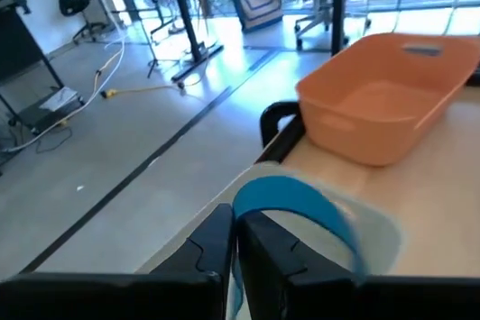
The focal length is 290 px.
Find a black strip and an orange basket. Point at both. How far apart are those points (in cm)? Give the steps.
Black strip: pixel (270, 55), depth ≈ 267.2 cm
Orange basket: pixel (380, 93), depth ≈ 43.8 cm
Gap across the image ≈ 94.7 cm
Depth gap = 267.2 - 43.8 = 223.4 cm
Straight-line distance = √(gap across the image² + depth gap²) = √(94.7² + 223.4²) = 242.6 cm
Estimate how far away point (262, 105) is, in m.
2.103
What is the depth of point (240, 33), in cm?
326.5
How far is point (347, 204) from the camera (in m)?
0.230
